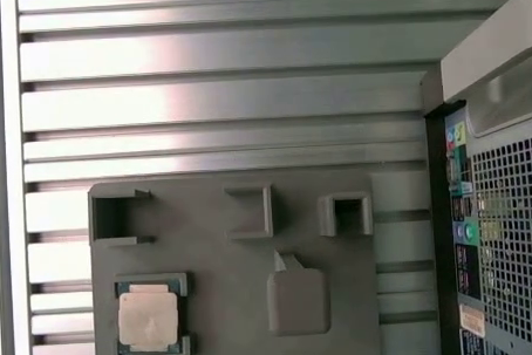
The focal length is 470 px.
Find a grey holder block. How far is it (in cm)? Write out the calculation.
Pixel: (346, 212)
Edges: (319, 214), (372, 214)
Span in pixels = 372 - 319 = 53 px
Physical span ≈ 3.7 cm
Depth = focal length · physical span / span in pixels = 470 · 3.7 / 53 = 32.8 cm
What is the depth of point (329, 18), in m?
0.371
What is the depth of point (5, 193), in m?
0.367
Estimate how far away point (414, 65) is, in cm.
37.0
